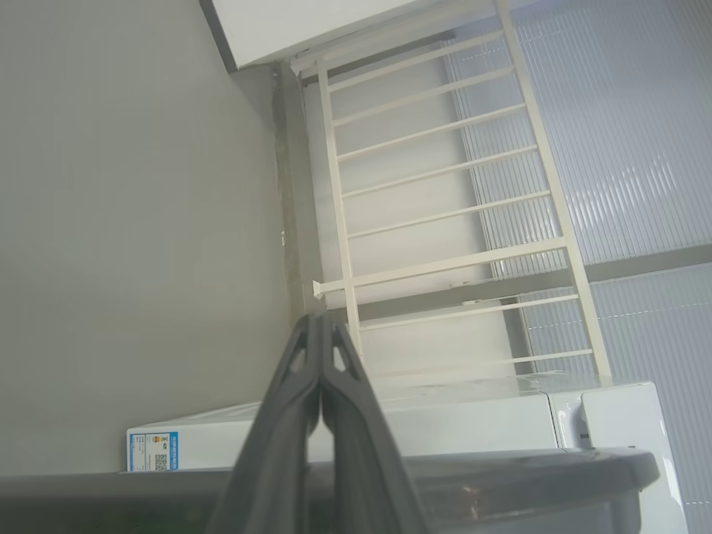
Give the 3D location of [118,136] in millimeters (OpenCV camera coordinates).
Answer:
(-476, -262, 680)

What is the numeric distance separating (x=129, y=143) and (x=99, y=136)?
7.0 centimetres

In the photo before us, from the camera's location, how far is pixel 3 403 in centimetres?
41.7

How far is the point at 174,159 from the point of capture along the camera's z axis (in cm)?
82.4

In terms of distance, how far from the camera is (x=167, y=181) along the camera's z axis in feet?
2.57

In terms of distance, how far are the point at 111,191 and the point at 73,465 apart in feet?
1.50

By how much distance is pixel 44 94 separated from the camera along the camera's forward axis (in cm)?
54.4

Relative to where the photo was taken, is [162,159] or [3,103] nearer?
[3,103]

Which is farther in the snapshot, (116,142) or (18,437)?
(116,142)

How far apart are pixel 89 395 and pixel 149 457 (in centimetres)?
13.9

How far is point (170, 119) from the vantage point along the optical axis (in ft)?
2.77

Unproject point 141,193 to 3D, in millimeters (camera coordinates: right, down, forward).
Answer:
(-438, -149, 704)

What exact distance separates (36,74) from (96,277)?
35.1 centimetres

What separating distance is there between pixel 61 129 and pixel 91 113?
8.2cm

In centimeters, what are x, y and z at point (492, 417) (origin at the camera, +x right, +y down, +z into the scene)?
(16.0, 17.6, 43.9)

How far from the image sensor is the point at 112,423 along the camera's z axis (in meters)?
0.56

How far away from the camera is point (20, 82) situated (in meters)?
0.51

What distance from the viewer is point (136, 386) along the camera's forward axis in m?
0.62

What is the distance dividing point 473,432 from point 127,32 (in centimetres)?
103.7

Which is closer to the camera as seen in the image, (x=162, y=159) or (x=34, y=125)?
(x=34, y=125)

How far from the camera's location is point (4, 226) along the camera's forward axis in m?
0.46
